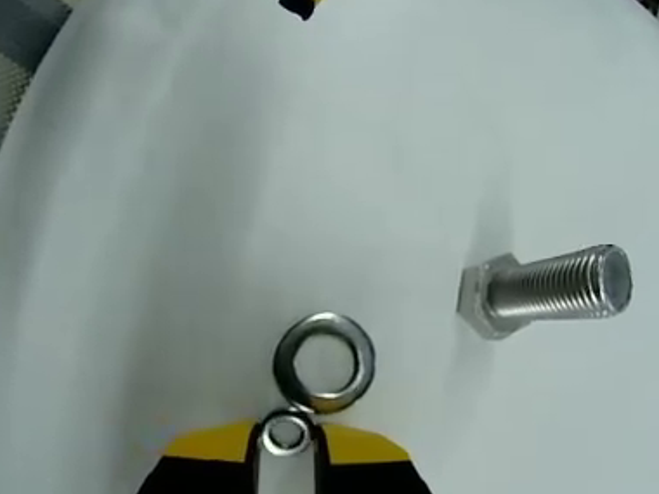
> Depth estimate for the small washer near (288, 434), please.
Approximately 11.8 centimetres.
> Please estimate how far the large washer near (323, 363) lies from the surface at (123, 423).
approx 7.9 centimetres
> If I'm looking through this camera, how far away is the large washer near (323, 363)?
The large washer near (323, 363) sits about 12.5 centimetres away.
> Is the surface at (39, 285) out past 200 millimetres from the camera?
no
